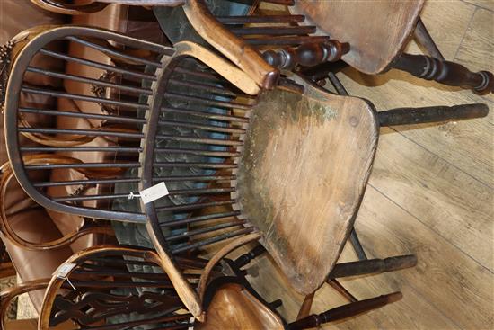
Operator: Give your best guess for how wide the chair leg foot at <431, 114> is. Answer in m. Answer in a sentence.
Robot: The chair leg foot at <431, 114> is approximately 0.04 m in width.
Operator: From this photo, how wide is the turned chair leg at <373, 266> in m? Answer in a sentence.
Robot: The width across the turned chair leg at <373, 266> works out to 0.05 m.
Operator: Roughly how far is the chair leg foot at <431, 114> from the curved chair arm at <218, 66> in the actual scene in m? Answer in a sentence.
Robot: The actual distance between the chair leg foot at <431, 114> and the curved chair arm at <218, 66> is close to 0.71 m.
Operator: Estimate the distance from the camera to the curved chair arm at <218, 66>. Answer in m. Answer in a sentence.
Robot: Measured from the camera, the curved chair arm at <218, 66> is 1.90 m away.
